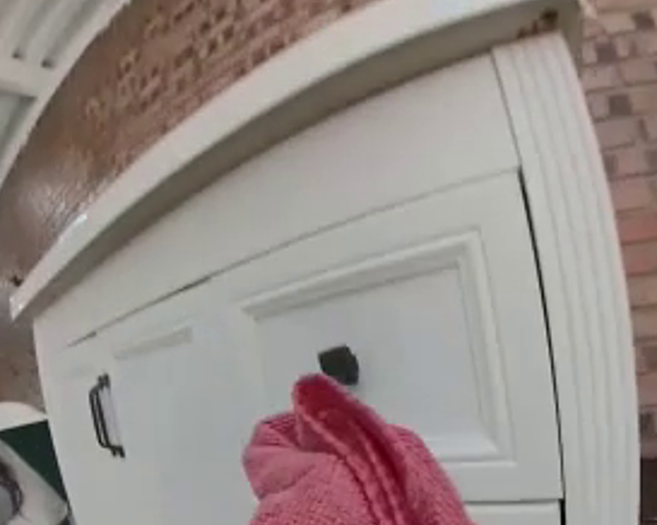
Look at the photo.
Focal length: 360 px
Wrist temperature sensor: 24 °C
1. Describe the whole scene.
A tilted, wide-angle view shows a white cabinet with panelled fronts, a dark knob and a dark bar handle. A pink cloth is in the foreground, close to the knob. The countertop has a brown, mottled surface with a white edge, and a brick-patterned surface is visible on the right.
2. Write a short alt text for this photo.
A pink cloth is held up in front of a white cabinet with dark hardware.
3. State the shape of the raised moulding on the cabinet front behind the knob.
Rectangular frame
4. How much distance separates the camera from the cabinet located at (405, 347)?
~246 mm.
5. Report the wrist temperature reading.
The wrist temperature sensor reads 24 °C.
